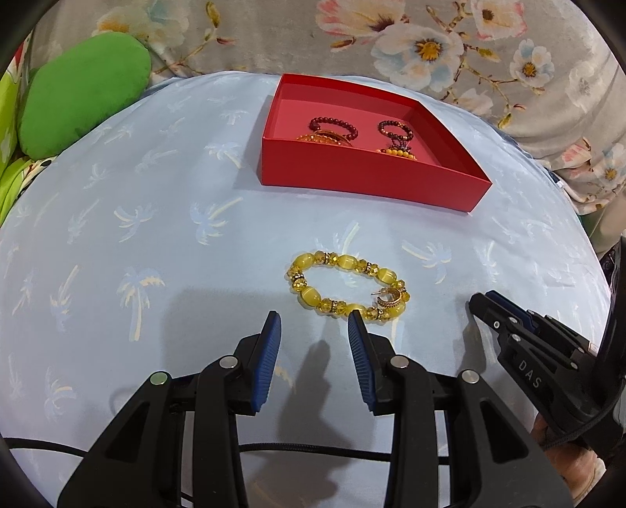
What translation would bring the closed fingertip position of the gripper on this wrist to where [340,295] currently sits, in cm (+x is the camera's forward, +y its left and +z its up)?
(3.0, -1.9, 0.7)

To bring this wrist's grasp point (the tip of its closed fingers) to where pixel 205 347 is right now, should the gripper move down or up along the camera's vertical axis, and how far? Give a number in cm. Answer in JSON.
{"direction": "down", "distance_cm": 2.1}

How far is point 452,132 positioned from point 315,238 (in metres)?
0.410

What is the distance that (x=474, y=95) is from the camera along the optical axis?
0.431 m

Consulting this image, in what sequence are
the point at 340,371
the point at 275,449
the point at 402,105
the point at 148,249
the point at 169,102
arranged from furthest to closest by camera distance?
the point at 402,105 → the point at 169,102 → the point at 148,249 → the point at 340,371 → the point at 275,449

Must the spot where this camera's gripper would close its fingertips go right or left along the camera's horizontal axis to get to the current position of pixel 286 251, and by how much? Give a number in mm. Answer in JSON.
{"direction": "left", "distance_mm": 19}

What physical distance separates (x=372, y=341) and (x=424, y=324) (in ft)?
0.286

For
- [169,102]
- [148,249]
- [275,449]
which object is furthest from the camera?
[169,102]

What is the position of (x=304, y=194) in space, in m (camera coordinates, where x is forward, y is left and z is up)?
(0.207, 0.008, 0.052)

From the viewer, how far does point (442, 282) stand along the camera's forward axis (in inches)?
7.04

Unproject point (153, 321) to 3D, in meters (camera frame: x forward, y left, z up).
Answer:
(0.127, 0.103, -0.044)

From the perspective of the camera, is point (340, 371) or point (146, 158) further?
point (146, 158)

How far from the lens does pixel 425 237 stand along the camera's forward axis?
203 millimetres

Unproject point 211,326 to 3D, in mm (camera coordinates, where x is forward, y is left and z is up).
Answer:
(134, 63, -45)

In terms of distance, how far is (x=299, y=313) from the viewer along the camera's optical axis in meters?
0.149

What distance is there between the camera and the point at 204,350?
0.125 metres

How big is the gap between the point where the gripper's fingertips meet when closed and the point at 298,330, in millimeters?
20

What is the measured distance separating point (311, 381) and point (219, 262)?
0.326 feet

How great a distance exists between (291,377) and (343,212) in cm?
13.6

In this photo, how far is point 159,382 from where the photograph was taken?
0.061 m

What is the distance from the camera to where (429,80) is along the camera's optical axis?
433 mm

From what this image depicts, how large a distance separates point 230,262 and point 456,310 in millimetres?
178

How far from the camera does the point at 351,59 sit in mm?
408

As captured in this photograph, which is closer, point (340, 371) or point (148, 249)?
point (340, 371)

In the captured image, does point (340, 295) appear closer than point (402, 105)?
Yes

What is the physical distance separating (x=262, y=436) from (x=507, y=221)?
37.0cm

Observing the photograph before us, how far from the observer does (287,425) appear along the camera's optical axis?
0.359 feet
